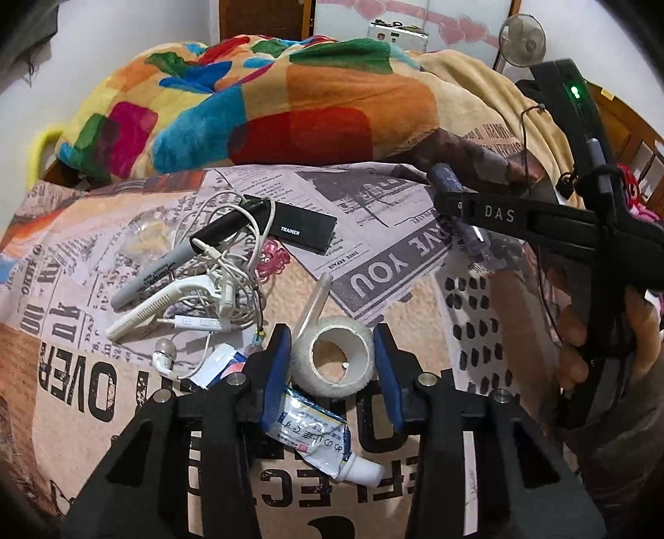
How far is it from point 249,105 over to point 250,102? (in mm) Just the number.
4

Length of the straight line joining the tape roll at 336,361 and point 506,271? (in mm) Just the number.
160

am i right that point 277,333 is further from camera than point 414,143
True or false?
false

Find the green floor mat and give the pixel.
not in frame

